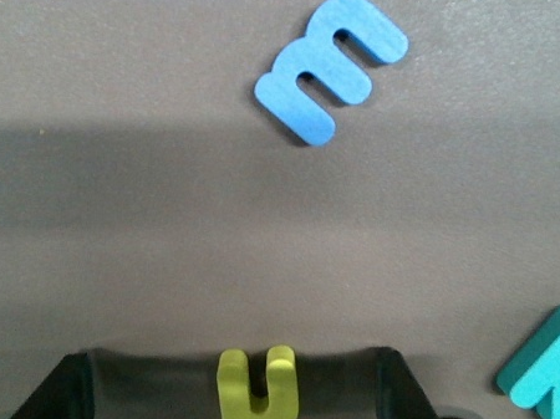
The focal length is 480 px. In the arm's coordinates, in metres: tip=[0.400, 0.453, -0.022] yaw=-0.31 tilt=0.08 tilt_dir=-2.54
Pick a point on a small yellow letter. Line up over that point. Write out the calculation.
Small yellow letter: at (237, 410)
Spot straight below the gripper: (234, 358)
Gap right in the image: about 0.003 m
Gap up in the image: about -0.002 m
Image right, in the arm's axes = (cos(yaw), sin(yaw)) = (cos(-0.31), sin(-0.31)) = (0.952, -0.305)
Image up, in the arm's axes = (-sin(yaw), cos(yaw)) = (0.305, 0.952)
Move = gap right * image right + gap up * image up = 0.003 * (0.952, -0.305) + (-0.002) * (0.305, 0.952) = (0.002, -0.003) m
New position = tip + move = (0.400, 0.453) + (0.002, -0.003) = (0.402, 0.450) m
Length of the move = sqrt(0.002^2 + (-0.003)^2) = 0.004 m
Lined up before moving (within 0.02 m)? 0.004 < 0.02, so yes
